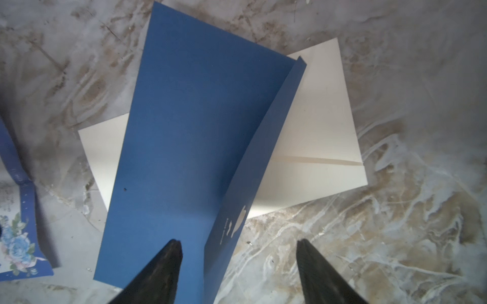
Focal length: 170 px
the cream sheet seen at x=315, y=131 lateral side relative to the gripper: right
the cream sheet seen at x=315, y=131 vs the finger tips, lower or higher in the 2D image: higher
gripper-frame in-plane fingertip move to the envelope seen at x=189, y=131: 4.0 cm to the left, then 4.1 cm up
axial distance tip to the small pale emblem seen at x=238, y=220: 2.7 cm
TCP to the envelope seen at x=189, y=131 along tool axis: 6.1 cm
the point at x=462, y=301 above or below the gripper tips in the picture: below
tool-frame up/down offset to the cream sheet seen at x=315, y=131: 4.0 cm up
